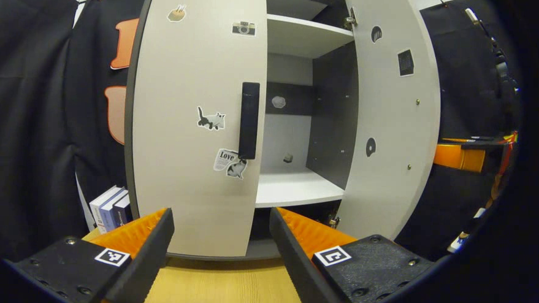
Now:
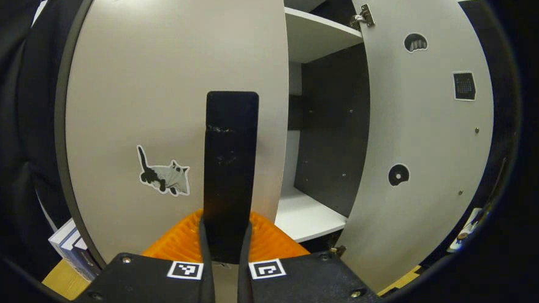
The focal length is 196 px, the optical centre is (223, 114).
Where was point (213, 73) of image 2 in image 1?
[237, 75]
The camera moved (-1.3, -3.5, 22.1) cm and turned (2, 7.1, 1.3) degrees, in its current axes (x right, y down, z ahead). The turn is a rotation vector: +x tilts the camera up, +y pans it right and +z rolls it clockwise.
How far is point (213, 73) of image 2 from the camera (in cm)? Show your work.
Same point in image 1: (237, 75)
Lens distortion: too large to triangulate
Depth by eye ≈ 16.0 cm
